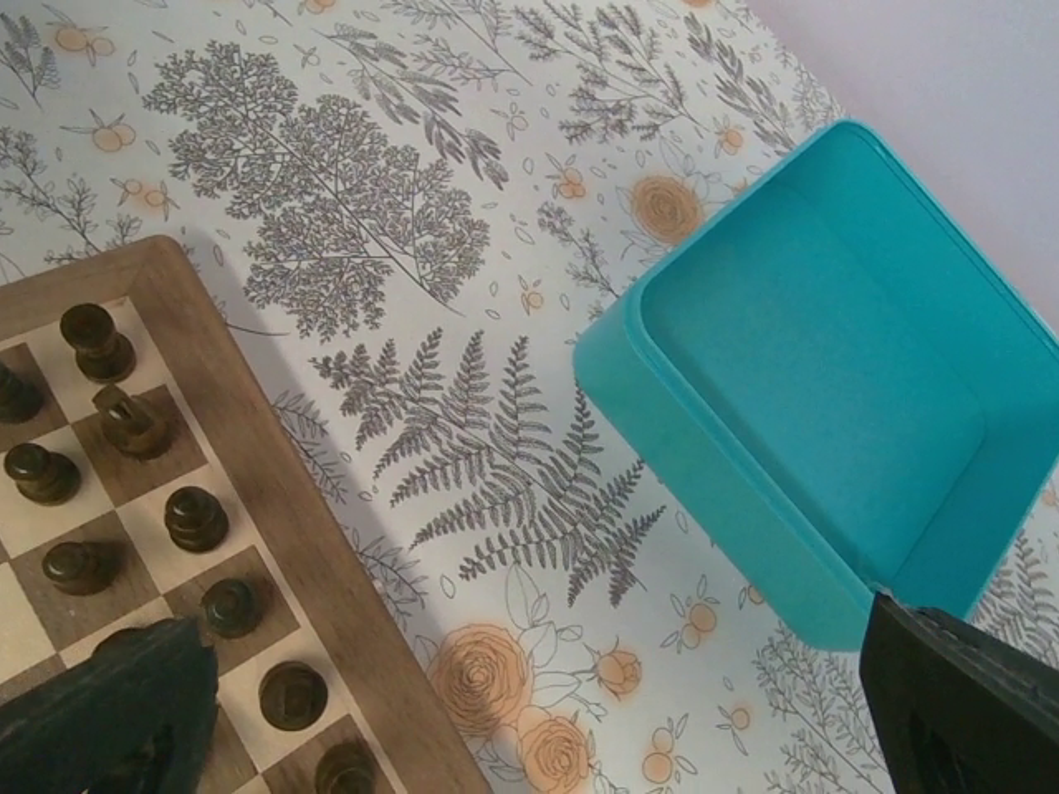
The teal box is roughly 19.9 cm across.
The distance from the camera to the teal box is 36.0 cm.
